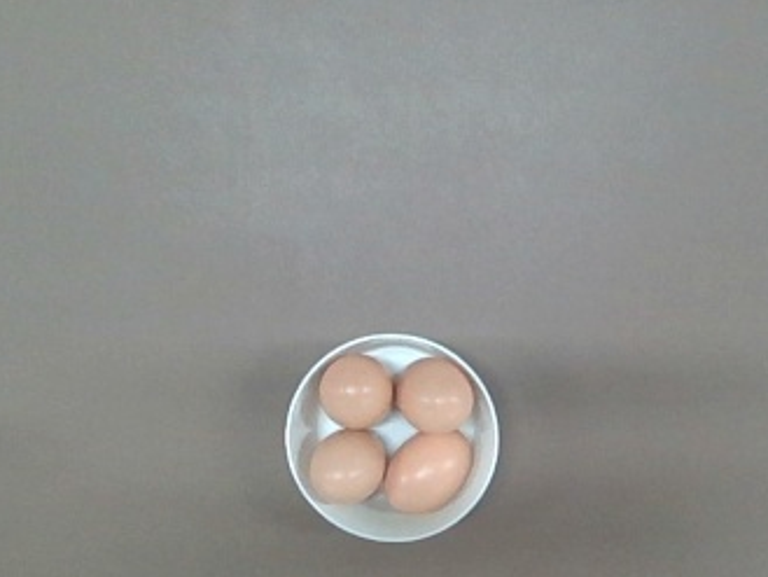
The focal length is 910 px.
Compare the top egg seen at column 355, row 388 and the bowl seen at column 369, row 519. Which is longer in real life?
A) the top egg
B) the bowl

B

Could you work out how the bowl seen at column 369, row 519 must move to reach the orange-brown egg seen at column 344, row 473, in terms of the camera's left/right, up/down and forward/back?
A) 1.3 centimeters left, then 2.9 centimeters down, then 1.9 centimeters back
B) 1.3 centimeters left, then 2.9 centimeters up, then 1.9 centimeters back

B

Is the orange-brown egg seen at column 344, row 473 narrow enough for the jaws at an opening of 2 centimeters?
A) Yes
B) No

B

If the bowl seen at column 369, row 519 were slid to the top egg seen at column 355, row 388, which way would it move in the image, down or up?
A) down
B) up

B

